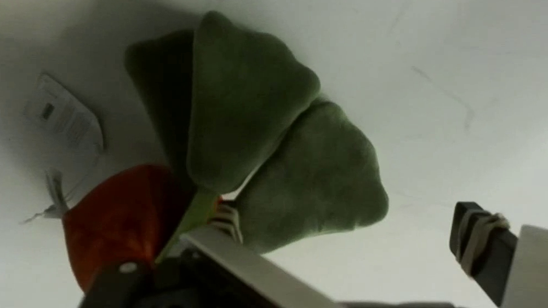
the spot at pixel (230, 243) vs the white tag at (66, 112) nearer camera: The spot at pixel (230, 243)
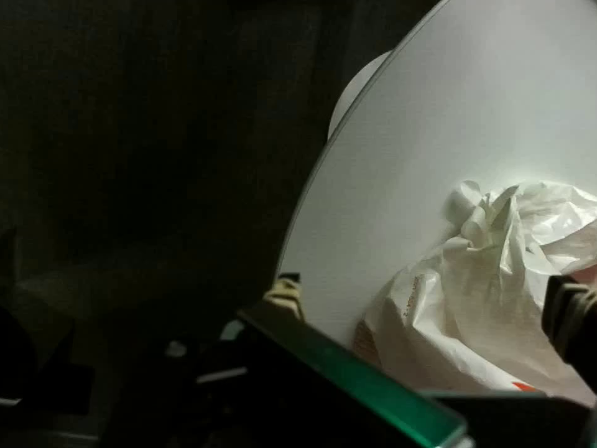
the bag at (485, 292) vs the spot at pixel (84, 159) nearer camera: The bag at (485, 292)
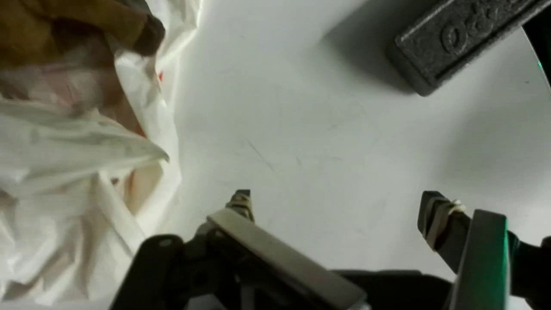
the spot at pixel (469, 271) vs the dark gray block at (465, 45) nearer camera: The spot at pixel (469, 271)
